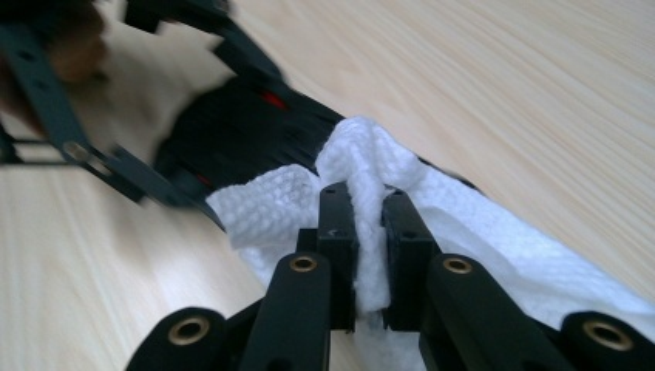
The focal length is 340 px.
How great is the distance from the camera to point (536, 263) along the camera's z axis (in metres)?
0.107

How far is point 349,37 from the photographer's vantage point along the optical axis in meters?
0.230

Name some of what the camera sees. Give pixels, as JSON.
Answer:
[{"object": "white wipe", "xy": [371, 164]}]

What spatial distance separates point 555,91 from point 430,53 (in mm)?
79

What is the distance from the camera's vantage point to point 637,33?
23.4 cm

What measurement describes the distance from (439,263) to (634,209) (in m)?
0.156

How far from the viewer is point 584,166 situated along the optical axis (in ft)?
0.571

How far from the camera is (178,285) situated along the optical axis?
0.463 ft

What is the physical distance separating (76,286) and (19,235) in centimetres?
4.2

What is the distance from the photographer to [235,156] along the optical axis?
0.142m

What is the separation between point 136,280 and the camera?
0.466ft

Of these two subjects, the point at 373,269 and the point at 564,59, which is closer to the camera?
the point at 373,269

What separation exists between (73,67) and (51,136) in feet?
0.286

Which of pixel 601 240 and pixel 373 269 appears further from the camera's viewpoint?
pixel 601 240

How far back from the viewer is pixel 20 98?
0.118m

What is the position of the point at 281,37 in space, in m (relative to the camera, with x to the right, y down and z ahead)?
(-0.030, -0.102, 0.230)

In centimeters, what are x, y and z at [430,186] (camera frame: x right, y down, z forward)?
(3.7, 0.0, 12.0)

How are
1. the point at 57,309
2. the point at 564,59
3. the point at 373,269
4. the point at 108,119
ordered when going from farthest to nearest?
1. the point at 564,59
2. the point at 108,119
3. the point at 57,309
4. the point at 373,269
